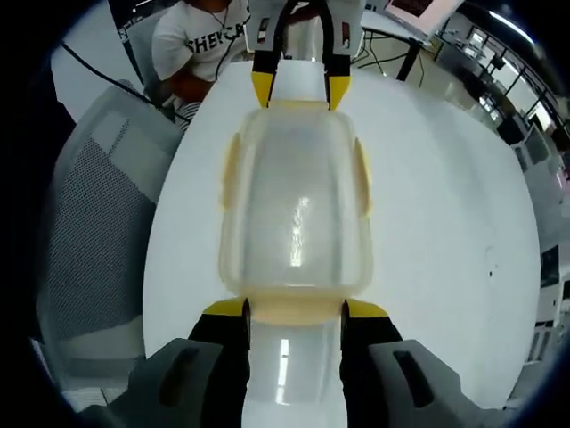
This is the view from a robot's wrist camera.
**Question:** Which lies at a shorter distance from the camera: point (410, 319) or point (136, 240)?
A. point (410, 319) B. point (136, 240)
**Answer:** A.

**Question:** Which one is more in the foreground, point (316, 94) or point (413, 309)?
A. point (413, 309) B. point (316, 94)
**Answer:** A.

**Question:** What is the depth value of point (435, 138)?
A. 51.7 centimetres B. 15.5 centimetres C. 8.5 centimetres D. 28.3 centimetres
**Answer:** D.

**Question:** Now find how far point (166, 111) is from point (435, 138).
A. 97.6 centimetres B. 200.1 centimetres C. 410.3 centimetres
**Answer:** A.

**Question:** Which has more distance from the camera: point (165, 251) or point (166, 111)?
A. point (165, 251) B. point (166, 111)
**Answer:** B.

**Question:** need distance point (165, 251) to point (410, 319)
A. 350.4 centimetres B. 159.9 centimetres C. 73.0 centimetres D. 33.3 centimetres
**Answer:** D.

